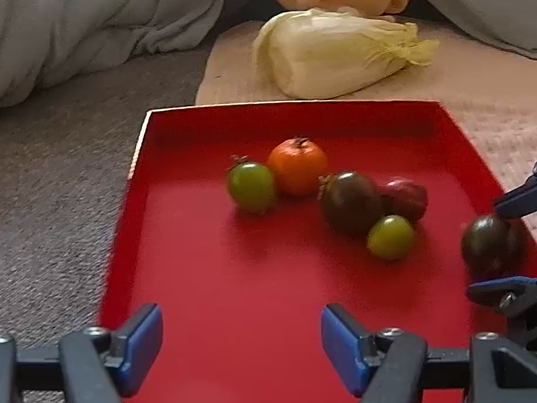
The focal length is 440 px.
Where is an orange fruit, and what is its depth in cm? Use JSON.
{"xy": [297, 167], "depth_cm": 28.2}
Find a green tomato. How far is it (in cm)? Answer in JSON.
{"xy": [251, 187], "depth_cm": 27.4}
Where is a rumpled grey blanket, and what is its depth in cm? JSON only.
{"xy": [30, 10], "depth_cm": 38.9}
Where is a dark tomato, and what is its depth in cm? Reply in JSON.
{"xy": [351, 204], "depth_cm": 24.8}
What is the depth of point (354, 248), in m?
0.260
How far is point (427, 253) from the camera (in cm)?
25.3
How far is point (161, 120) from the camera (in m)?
0.329
